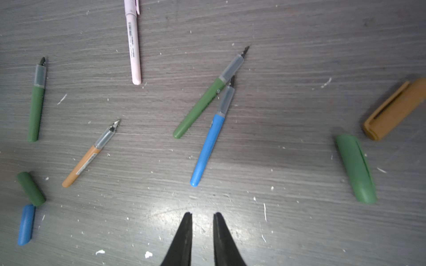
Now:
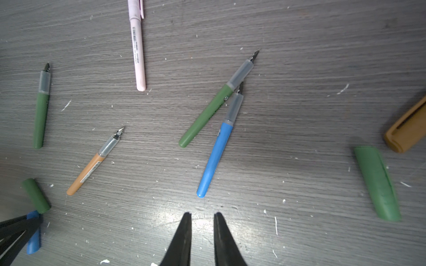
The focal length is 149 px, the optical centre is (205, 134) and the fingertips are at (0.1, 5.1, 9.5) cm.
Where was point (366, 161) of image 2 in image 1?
[347, 149]
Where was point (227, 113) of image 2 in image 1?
[219, 105]
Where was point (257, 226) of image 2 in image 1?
[247, 212]
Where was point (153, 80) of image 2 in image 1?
[148, 74]
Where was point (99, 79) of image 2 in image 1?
[95, 73]
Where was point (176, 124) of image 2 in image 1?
[171, 117]
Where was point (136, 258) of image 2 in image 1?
[131, 247]
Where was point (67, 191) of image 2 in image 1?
[62, 183]
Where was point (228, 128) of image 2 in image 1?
[220, 120]
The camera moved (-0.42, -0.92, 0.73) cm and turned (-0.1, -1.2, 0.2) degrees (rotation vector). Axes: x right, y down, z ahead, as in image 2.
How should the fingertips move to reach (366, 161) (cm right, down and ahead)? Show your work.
Same point in image 1: (347, 149)
Lens distortion: small
With the camera's turn undone = (347, 149) rotated by (0.1, 1.2, -0.2) degrees = (353, 149)
Parallax in x = 353 - 366 = -13 px
Pixels from centre = 353 - 205 = 148 px
Depth = (focal length * move right - pixels from centre * move ahead) / parallax = (149 * (-0.42) - 148 * 0.73) / (-13) = (-62.58 - 108.04) / (-13) = -170.62 / (-13) = 13.1 cm
Right of the camera ≈ 14.2 cm
Down from the camera ≈ 2.2 cm
From the fingertips = (right, down, depth) - fingertips = (14.2, 2.2, 13.1) - (0.1, 5.1, 9.5) = (14.1, -2.9, 3.6) cm
Is that point where the fingertips would close? no
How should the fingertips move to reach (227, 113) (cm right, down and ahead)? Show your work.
Same point in image 1: (219, 105)
Lens distortion: small
With the camera's turn undone = (219, 105) rotated by (0.1, 1.2, -0.2) degrees = (222, 105)
Parallax in y = 105 - 113 = -8 px, too small to triangulate
Estimated depth ≈ 15.5 cm
Right of the camera ≈ 2.3 cm
Down from the camera ≈ -2.0 cm
From the fingertips = (right, down, depth) - fingertips = (2.3, -2.0, 15.5) - (0.1, 5.1, 9.5) = (2.2, -7.1, 6.0) cm
Is that point where the fingertips would close? no
